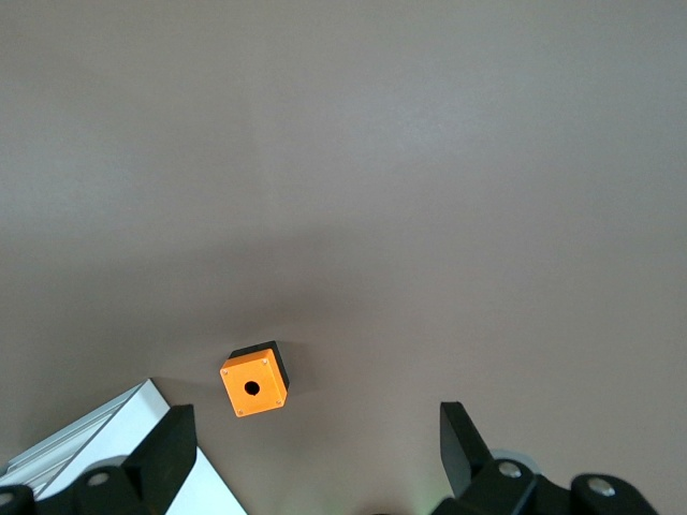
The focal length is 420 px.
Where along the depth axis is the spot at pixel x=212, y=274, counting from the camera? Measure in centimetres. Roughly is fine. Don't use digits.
Sixty-two centimetres.
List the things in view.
An orange and black block, a white ridged object, two black gripper fingers and a plain greyish-beige surface.
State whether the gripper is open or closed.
The gripper is open, with its two fingers spread apart.
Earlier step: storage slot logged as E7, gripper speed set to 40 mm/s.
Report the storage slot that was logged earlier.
The storage slot logged was E7.
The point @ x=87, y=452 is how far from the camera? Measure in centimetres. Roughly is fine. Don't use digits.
Forty-eight centimetres.
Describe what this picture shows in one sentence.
A small orange and black block with a dark round hole in its face sits on a plain greyish-beige surface, with a white ridged object at the lower left and black gripper fingers at the bottom edge.
